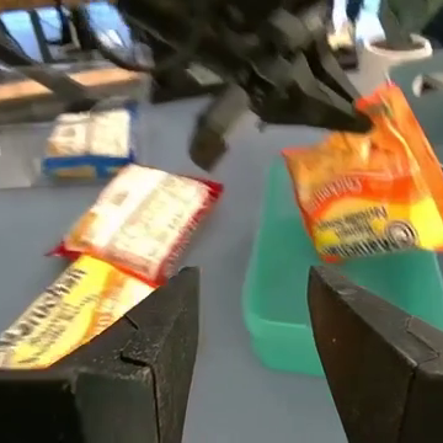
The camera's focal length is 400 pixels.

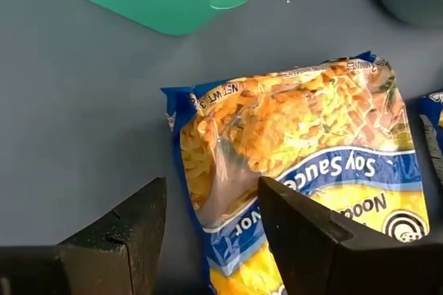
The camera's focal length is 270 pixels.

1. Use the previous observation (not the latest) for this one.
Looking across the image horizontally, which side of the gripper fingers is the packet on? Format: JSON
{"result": "right"}
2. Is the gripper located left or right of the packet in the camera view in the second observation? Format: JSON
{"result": "left"}
